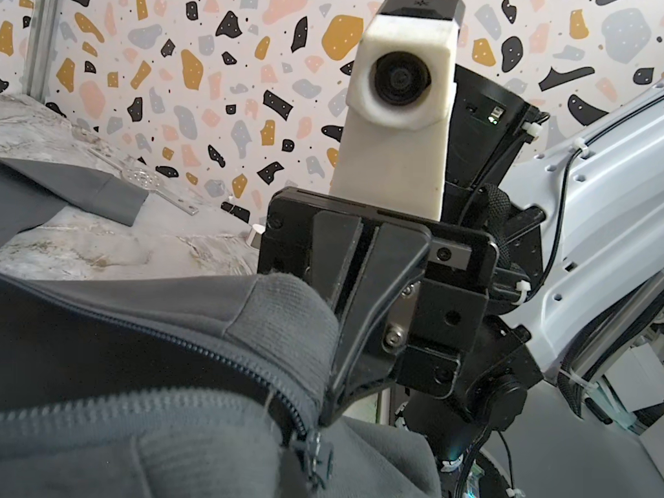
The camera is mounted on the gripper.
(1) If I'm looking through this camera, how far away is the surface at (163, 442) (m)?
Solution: I'd say 0.066 meters.
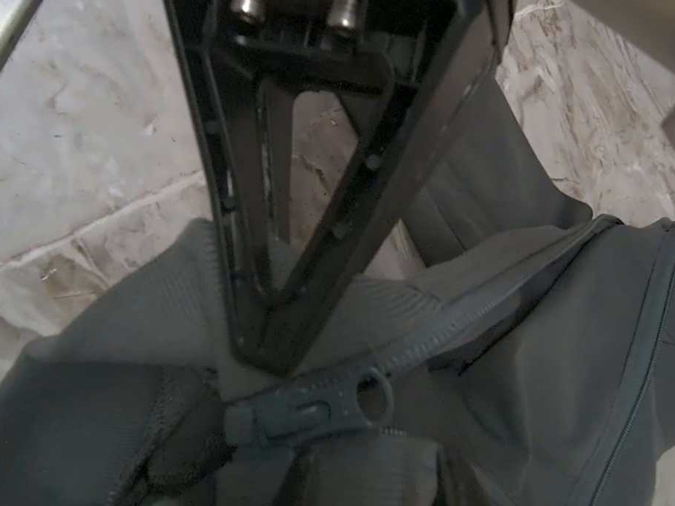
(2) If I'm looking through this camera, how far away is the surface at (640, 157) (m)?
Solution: I'd say 0.510 meters.
